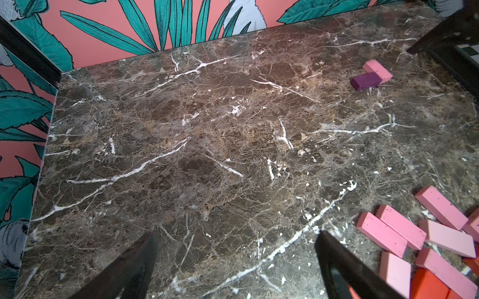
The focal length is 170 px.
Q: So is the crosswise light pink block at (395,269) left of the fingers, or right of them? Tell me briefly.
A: I'd say right.
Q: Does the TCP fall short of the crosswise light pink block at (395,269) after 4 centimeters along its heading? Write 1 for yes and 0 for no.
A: 1
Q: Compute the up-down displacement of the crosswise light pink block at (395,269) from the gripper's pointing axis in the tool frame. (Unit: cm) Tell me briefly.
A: Around 16.6 centimeters down, I think.
